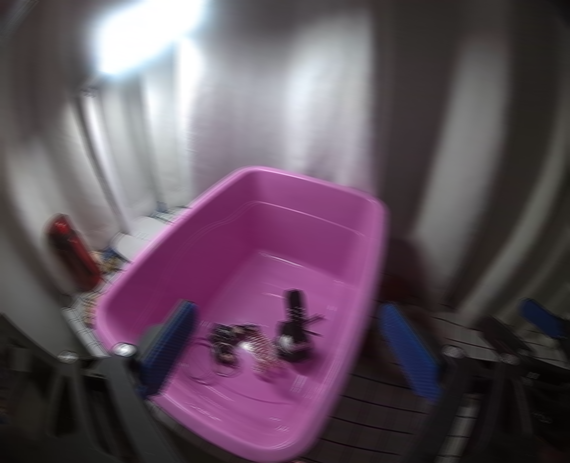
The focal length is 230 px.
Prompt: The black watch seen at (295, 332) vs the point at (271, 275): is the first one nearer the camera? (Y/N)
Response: Y

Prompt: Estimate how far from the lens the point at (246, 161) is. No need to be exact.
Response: approx. 420 millimeters

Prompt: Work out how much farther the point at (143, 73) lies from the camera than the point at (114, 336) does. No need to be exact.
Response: approx. 152 millimeters

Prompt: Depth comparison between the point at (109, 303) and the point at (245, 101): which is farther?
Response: the point at (245, 101)

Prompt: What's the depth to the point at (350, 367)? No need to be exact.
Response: approx. 154 millimeters

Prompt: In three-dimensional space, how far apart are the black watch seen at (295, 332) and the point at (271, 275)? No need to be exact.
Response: approx. 179 millimeters

